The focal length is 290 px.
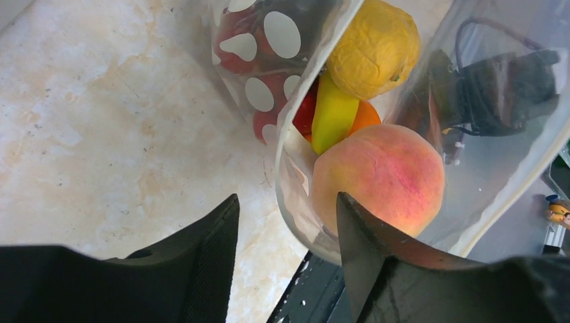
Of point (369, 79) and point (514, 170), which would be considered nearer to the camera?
point (514, 170)

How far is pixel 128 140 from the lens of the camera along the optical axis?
9.60 inches

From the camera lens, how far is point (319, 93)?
211 millimetres

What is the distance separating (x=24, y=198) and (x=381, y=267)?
0.252m

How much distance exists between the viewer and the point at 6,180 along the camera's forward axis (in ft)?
0.678

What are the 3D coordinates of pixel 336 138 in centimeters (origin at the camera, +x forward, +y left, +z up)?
(20.6, -3.7, 1.6)

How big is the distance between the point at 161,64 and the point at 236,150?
10.2 cm

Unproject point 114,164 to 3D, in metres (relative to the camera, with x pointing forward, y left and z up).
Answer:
(0.239, 0.139, -0.002)

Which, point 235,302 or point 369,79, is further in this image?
point 235,302

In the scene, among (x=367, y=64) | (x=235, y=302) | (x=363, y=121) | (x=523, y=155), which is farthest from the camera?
(x=235, y=302)

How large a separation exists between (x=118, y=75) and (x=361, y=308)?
9.84 inches

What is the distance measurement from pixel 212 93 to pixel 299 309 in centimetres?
24.6

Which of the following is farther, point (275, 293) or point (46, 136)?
point (275, 293)

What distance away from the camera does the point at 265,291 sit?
0.301 m

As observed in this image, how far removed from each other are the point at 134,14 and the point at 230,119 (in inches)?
4.70

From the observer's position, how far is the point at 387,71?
172mm

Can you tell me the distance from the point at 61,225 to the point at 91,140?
6.8 centimetres

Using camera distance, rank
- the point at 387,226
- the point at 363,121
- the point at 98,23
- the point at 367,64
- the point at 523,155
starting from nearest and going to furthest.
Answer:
1. the point at 387,226
2. the point at 523,155
3. the point at 367,64
4. the point at 363,121
5. the point at 98,23

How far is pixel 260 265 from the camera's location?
29.9cm

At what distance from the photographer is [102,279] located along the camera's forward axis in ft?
0.143

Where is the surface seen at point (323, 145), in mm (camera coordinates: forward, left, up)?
(206, -27, 11)

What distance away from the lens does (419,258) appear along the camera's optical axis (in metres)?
0.068

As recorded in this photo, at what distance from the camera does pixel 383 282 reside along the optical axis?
74 mm
